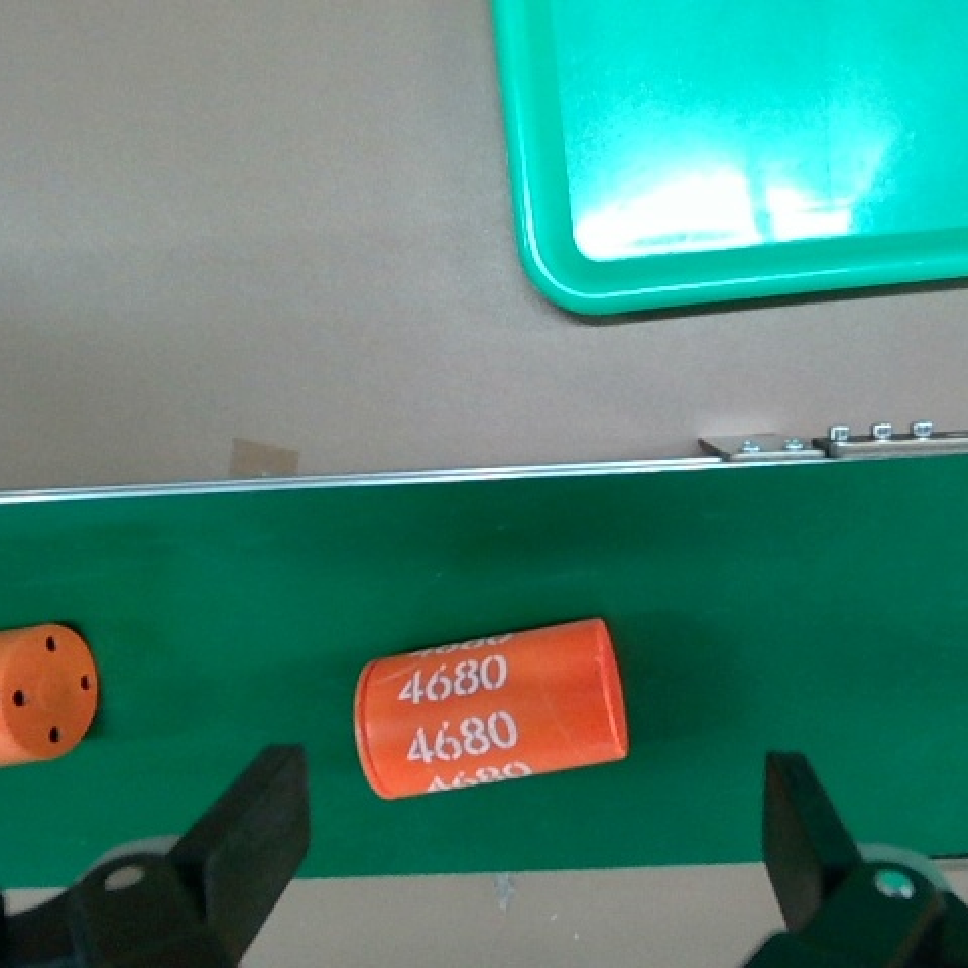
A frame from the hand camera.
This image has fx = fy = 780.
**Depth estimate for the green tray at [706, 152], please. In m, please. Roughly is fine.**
0.31 m

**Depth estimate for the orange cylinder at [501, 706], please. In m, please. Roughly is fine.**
0.24 m

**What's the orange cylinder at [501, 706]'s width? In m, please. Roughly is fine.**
0.04 m

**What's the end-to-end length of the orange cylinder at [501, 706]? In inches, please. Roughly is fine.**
3 in

